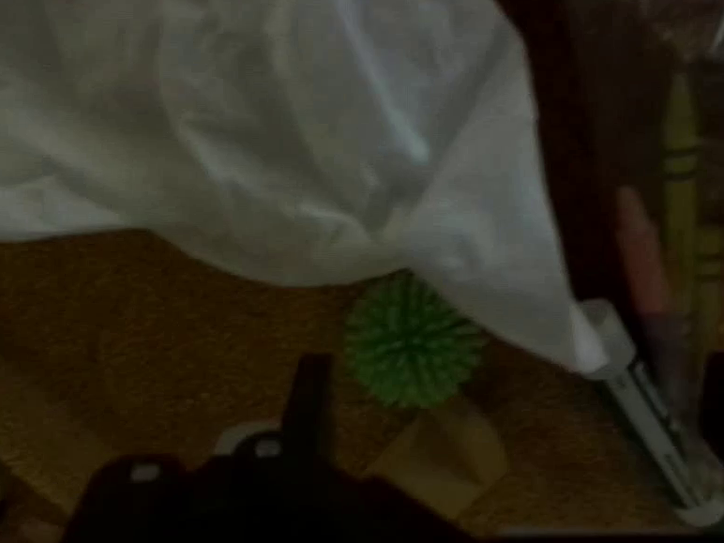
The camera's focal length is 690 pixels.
Roughly how far is the green ball located at column 414, row 341 from the marker located at column 647, row 413 in the actual scene? 76 millimetres.
Where along the depth axis is the marker located at column 647, row 413, counting from the camera? 200 millimetres.
Which sits in front relative to the camera, the point at column 594, row 436 or the point at column 369, row 218? The point at column 369, row 218.
